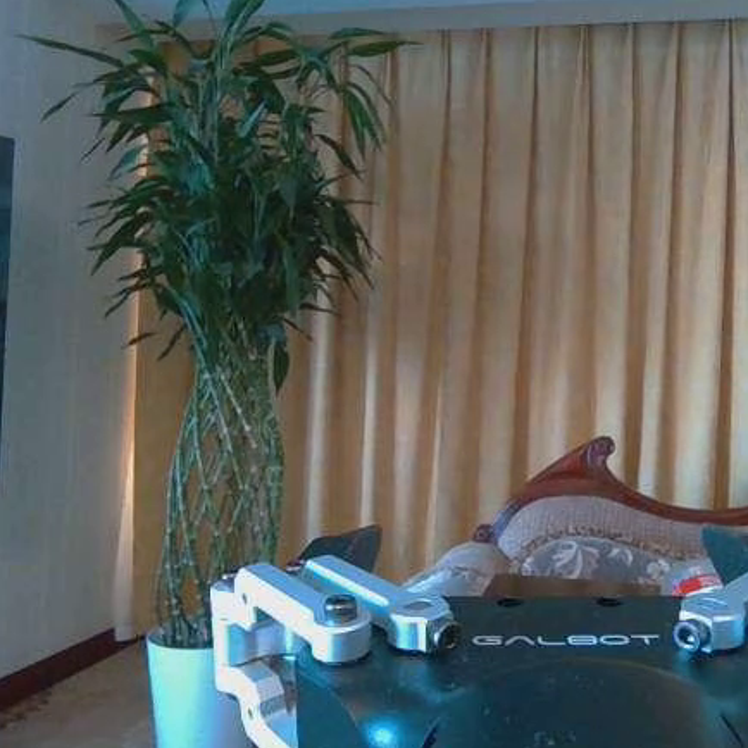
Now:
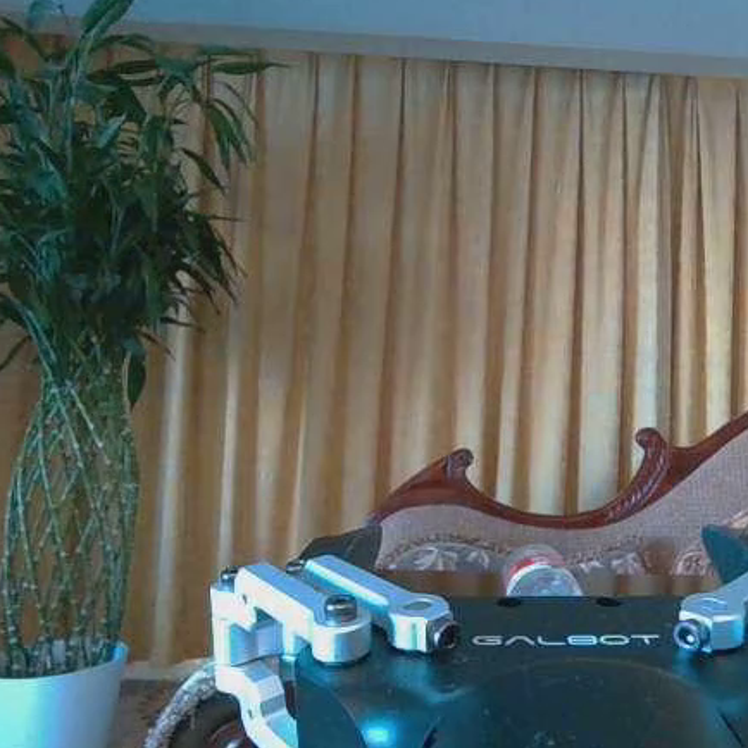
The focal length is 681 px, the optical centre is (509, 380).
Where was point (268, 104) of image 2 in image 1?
[402, 85]
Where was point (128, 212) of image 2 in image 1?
[269, 201]
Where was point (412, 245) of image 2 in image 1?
[548, 223]
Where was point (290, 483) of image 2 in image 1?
[428, 469]
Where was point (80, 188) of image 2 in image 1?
[225, 179]
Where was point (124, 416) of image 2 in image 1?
[270, 400]
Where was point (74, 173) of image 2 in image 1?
[220, 164]
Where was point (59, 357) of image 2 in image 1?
[210, 344]
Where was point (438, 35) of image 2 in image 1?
out of view
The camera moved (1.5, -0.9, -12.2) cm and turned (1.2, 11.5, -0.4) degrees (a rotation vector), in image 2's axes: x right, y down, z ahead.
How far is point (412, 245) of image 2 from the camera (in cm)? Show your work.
Same point in image 1: (548, 223)
Lens distortion: small
Without the rotation = (548, 223) rotated by (-1.2, -11.5, 0.4) degrees = (412, 237)
Shift in y = 237 - 245 = -8 px, too small to triangulate
Depth ≈ 255.2 cm
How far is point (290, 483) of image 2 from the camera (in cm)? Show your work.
Same point in image 1: (428, 469)
Lens distortion: small
Without the rotation = (428, 469) rotated by (-1.2, -11.5, 0.4) degrees = (283, 487)
Shift in x = 283 - 290 = -7 px, too small to triangulate
Depth ≈ 248.6 cm
